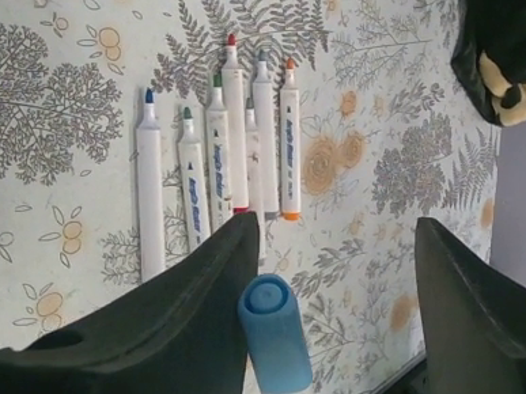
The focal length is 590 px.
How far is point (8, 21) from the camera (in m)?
0.247
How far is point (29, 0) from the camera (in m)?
0.252
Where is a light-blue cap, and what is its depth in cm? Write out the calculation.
Pixel: (267, 306)
Endpoints: (248, 341), (300, 328)
Size in the image = √((300 - 248)² + (341 - 328)²) = 54 px
Real size ≈ 1.1 cm
Distance from the camera = focal length · real size / size in the image = 590 · 1.1 / 54 = 12.0 cm
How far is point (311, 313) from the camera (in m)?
0.459
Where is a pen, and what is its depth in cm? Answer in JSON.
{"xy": [151, 201], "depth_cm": 31.1}
